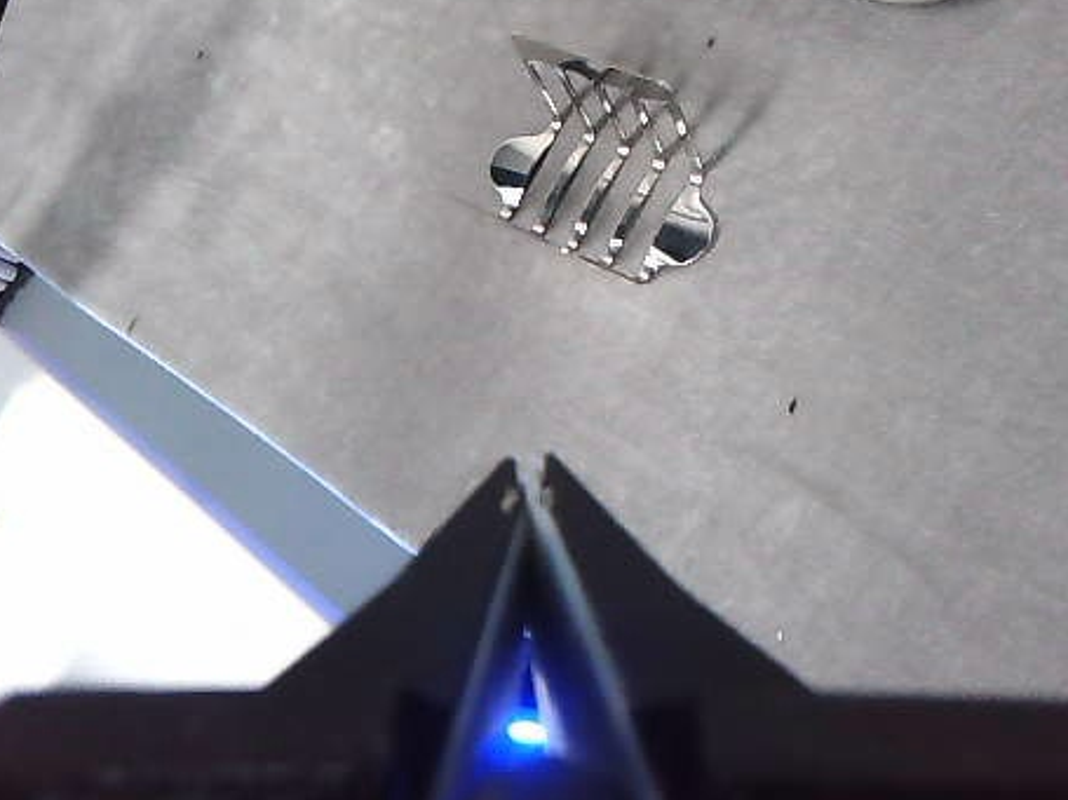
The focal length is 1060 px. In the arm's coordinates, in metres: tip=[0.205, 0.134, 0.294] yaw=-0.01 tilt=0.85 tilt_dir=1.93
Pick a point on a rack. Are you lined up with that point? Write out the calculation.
Rack: at (604, 170)
Where the gripper would land if it went straight down: (839, 673)
Gap right in the image ≈ -0.078 m
Gap up in the image ≈ 0.210 m
Image right, in the arm's axes = (cos(yaw), sin(yaw)) = (cos(-0.01), sin(-0.01)) = (1.000, -0.010)
Image up, in the arm's axes = (-sin(yaw), cos(yaw)) = (0.010, 1.000)
Move = gap right × image right + gap up × image up = -0.078 × (1.000, -0.010) + 0.210 × (0.010, 1.000) = (-0.076, 0.211) m
New position = tip + move = (0.205, 0.134) + (-0.076, 0.211) = (0.129, 0.345) m
Length of the move = √((-0.076)² + 0.211²) = 0.224 m
Lined up (within 0.02 m)? 0.224 ≥ 0.02, so no
